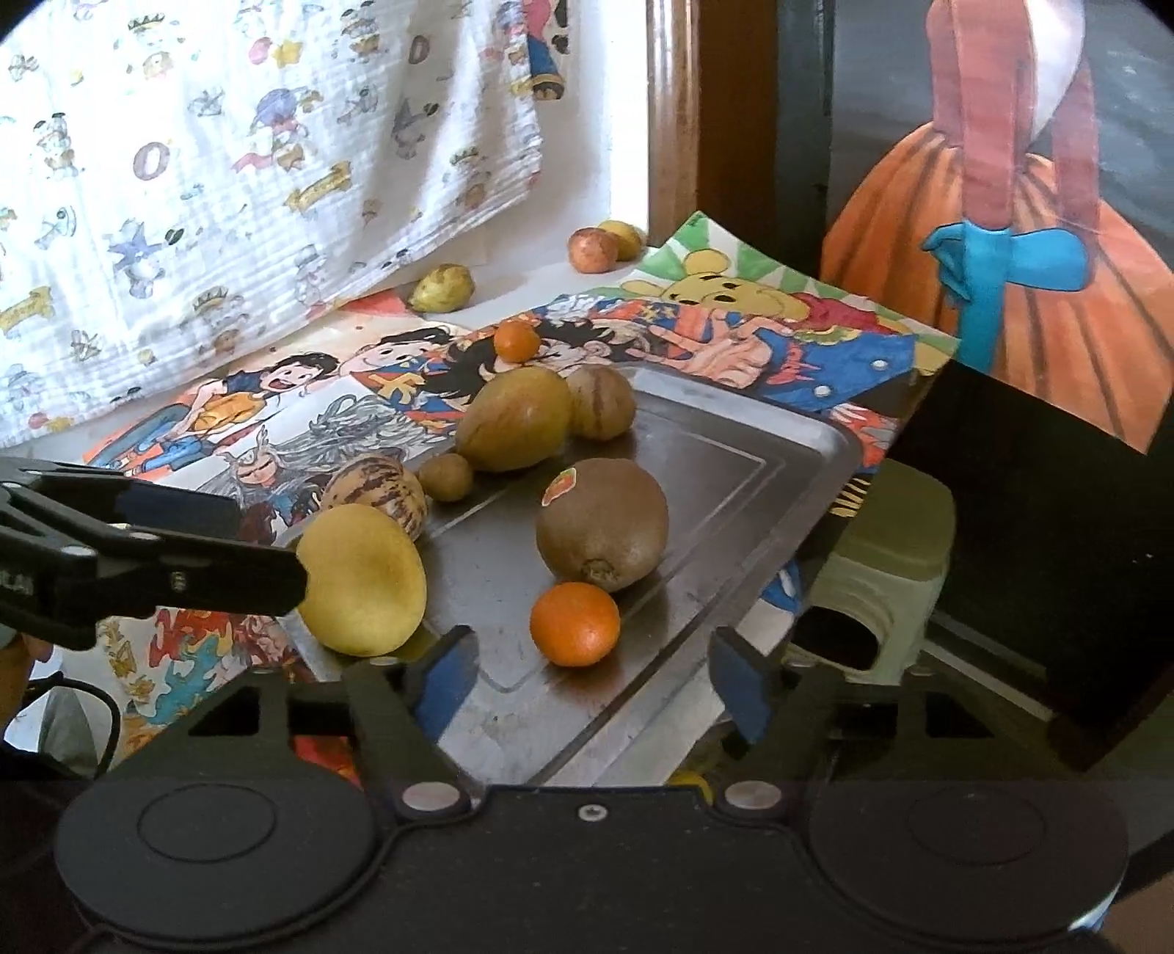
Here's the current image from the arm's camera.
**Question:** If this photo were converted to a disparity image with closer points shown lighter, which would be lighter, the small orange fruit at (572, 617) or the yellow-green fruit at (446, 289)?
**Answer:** the small orange fruit

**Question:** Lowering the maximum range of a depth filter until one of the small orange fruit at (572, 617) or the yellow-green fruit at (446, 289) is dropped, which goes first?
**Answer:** the yellow-green fruit

